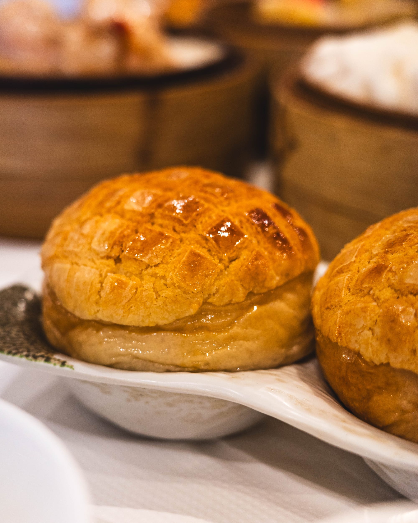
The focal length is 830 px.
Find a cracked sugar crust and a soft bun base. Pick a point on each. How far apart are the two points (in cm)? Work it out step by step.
Cracked sugar crust: pixel (171, 246), depth ~ 21.4 cm
Soft bun base: pixel (196, 335), depth ~ 21.1 cm
Difference across the image ~ 2.3 cm
Depth difference = 21.4 - 21.1 = 0.3 cm
Distance = sqrt(difference across the image**2 + depth difference**2) = sqrt(2.3**2 + 0.3**2) = 2.3 cm
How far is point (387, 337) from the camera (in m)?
0.192
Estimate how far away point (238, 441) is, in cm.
22.7
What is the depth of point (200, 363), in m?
0.210
